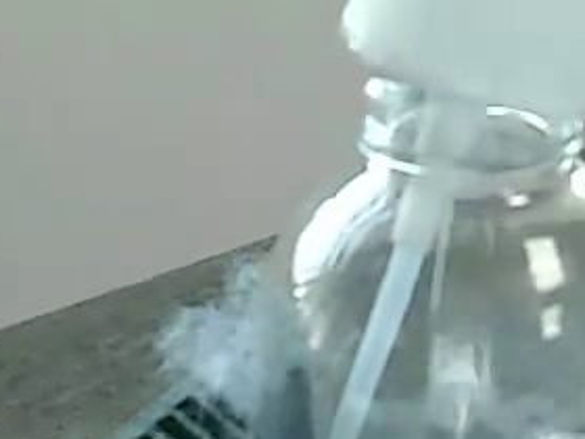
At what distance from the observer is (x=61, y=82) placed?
1.454ft

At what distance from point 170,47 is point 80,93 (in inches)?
1.88

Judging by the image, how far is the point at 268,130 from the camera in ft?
1.616

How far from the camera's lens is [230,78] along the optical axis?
1.558 ft

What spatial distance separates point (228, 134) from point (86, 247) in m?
0.090

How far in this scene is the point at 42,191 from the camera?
45.7 cm

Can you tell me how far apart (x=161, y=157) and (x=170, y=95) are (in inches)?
1.26

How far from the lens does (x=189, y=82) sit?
18.38 inches

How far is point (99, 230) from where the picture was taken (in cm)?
47.5

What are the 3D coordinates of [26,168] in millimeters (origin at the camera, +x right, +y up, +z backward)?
(-124, 24, -450)

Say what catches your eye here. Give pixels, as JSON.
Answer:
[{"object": "clear bottle", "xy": [489, 348]}]

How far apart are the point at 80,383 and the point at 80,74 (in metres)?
0.142

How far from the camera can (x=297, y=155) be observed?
1.651ft

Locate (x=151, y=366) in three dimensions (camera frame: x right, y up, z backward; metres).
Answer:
(-0.061, -0.064, -0.418)

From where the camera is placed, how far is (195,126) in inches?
18.74
